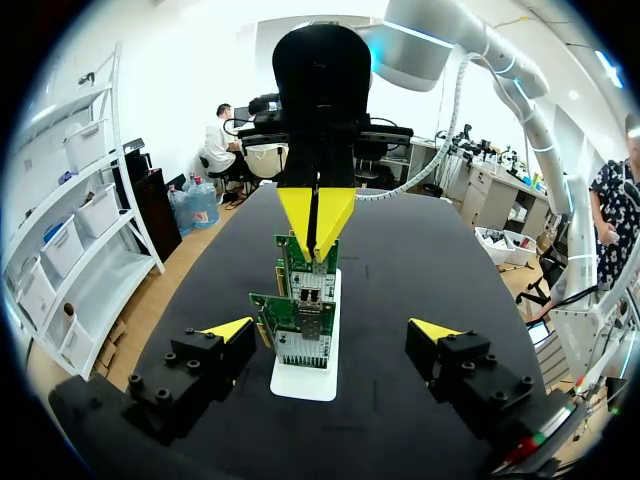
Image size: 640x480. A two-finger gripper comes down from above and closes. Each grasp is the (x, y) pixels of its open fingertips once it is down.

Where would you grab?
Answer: [[240, 319], [348, 316]]

